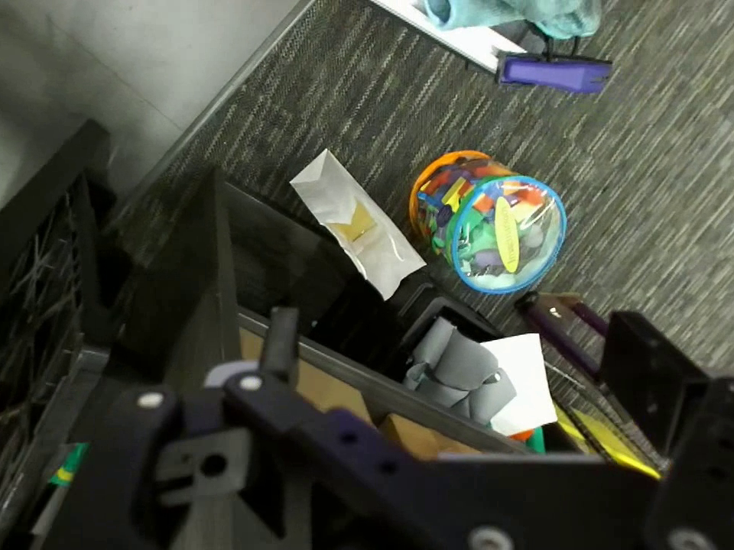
- How far is the surface at (701, 279) from me, looking through this camera?
Options: 576 centimeters | 957 centimeters | 209 centimeters | 347 centimeters
- 209 centimeters
- what depth is the carpet at (704, 191) at
Options: 190 centimeters | 339 centimeters
- 190 centimeters
- Find the distance between the white paper bag at (360, 221) and the camera.
Options: 130 centimeters | 213 centimeters | 79 centimeters
- 130 centimeters
